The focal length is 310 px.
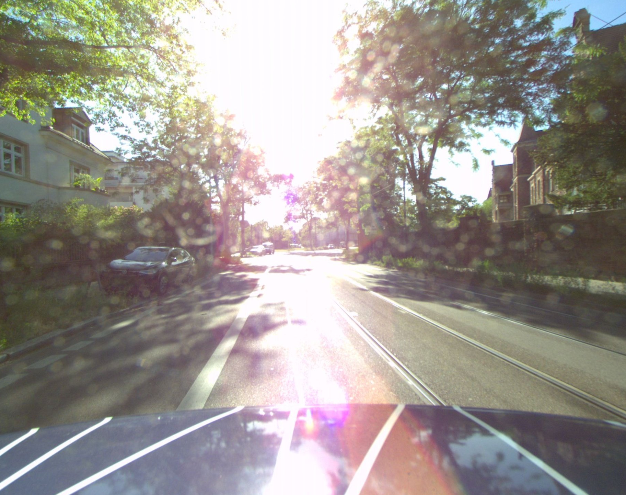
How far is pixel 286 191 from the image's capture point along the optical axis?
253 feet

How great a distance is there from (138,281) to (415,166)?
41.2ft

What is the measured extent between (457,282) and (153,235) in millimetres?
24385

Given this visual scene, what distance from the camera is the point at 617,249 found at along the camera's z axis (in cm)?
1022

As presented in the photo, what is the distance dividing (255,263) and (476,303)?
21.4 m

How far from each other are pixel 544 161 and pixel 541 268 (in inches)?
258

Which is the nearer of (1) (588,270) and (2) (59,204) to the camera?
(1) (588,270)

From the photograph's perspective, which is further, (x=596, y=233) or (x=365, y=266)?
(x=365, y=266)

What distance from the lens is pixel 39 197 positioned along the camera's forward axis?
1630 centimetres

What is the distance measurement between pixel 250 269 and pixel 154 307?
13.0 metres

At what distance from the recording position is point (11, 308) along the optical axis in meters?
5.71

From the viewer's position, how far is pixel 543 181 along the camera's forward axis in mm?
44404

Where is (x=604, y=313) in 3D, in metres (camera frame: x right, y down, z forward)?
(6.20, 1.40, 7.05)

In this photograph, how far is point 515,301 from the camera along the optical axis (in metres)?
9.16

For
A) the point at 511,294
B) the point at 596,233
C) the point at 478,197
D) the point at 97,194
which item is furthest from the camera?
the point at 478,197

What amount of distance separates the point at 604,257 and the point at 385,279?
726cm

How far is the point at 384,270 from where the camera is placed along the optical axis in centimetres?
1895

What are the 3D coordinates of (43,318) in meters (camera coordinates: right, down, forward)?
(-5.42, 1.42, 5.97)

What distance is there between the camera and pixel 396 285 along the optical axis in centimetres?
1271

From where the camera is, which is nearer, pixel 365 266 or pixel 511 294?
pixel 511 294

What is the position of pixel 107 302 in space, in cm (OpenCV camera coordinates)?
(-527, 141, 767)

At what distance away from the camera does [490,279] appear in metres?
10.9

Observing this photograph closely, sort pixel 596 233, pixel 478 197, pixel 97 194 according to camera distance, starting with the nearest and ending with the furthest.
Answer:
1. pixel 596 233
2. pixel 97 194
3. pixel 478 197
